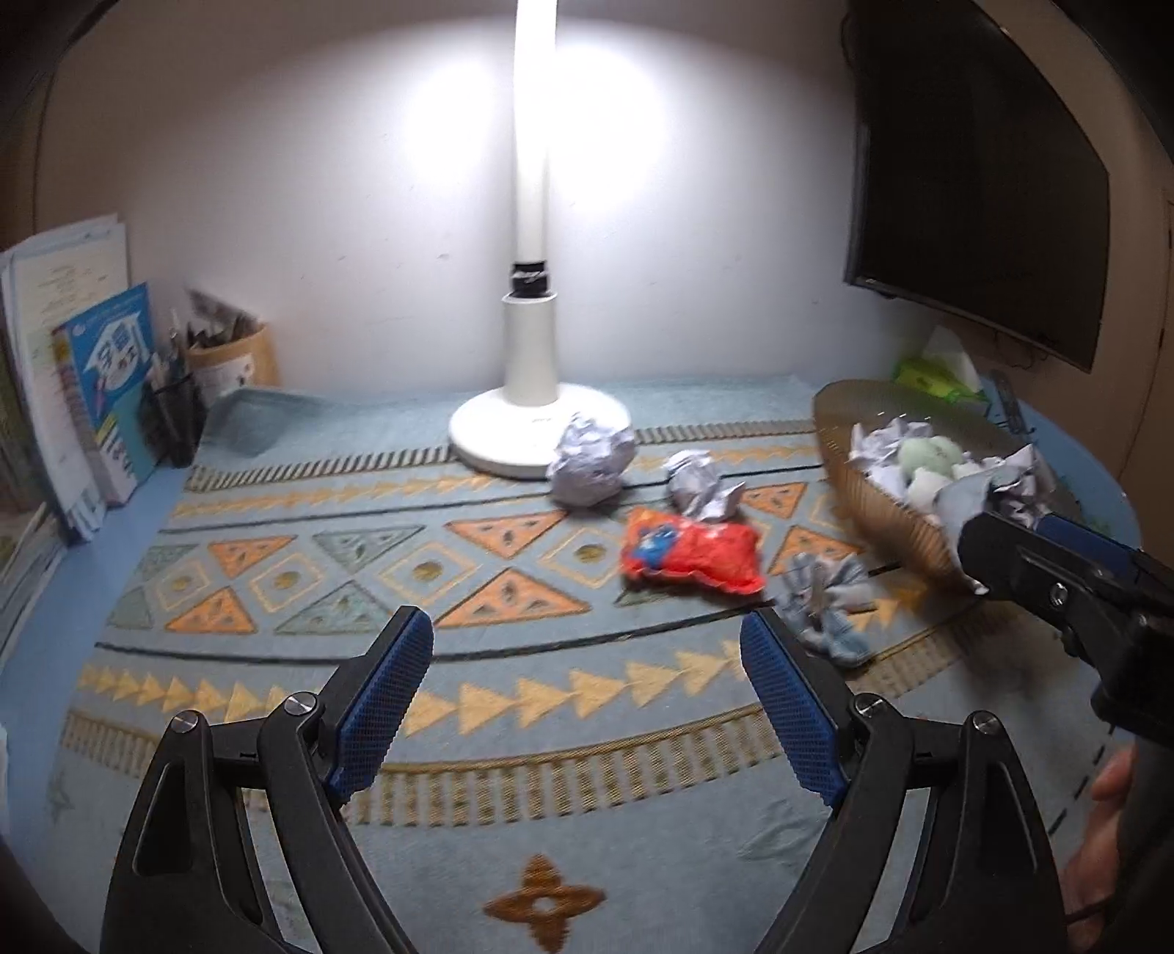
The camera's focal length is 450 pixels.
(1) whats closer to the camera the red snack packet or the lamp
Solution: red snack packet
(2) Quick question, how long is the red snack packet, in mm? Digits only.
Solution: 78
